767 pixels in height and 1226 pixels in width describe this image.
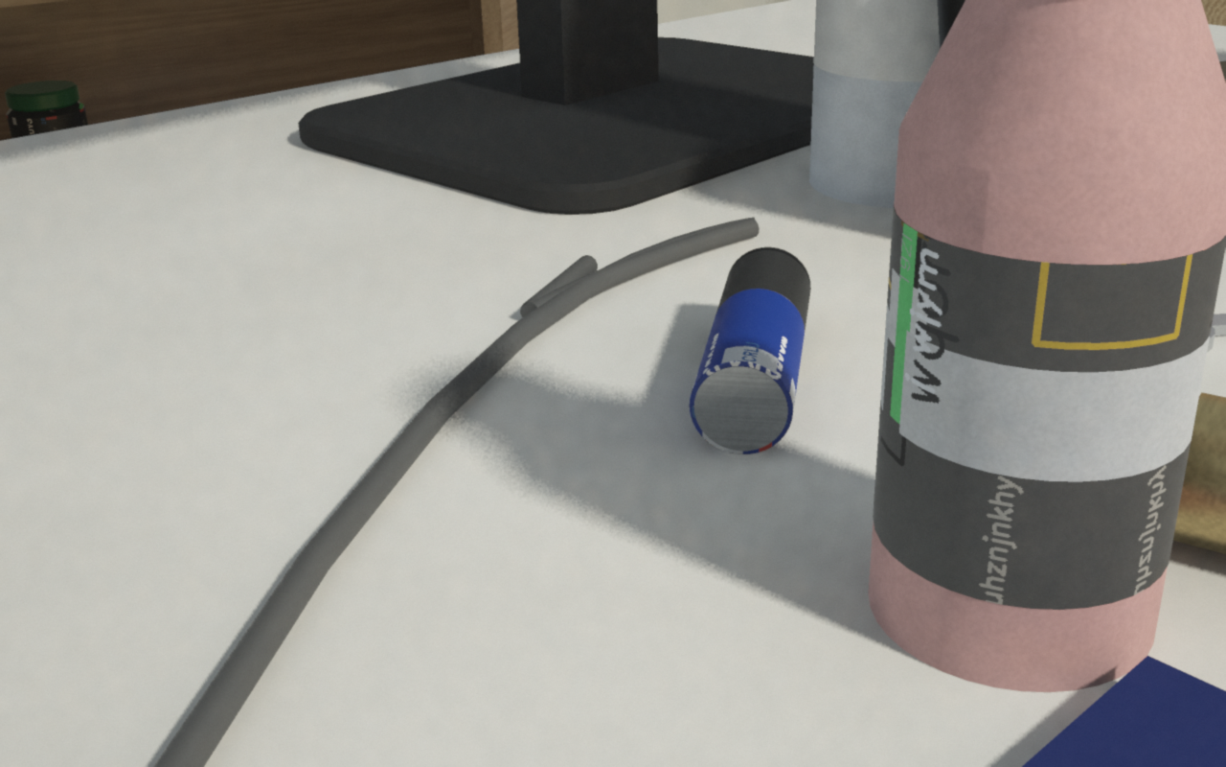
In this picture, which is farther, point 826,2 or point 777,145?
point 777,145

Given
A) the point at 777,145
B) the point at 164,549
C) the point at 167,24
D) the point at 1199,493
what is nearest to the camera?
the point at 1199,493

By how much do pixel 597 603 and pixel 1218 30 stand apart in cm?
59.0

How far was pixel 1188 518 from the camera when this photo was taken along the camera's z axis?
0.221 meters

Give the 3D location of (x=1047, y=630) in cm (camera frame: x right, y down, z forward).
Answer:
(6.4, 3.6, 19.2)

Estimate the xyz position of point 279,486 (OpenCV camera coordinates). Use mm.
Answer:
(-67, 21, 261)

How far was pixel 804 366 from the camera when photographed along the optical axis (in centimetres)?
30.6

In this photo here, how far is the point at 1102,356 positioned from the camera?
17.3cm

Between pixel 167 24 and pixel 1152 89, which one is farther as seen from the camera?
pixel 167 24

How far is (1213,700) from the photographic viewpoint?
184mm

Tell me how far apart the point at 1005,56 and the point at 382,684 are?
0.129 meters

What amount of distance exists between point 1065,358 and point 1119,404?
11 millimetres

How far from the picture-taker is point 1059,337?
17.3 cm

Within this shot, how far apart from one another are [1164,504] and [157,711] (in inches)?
6.01

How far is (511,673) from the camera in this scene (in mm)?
204

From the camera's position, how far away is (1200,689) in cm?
18.6

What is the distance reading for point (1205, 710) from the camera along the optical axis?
0.596 feet
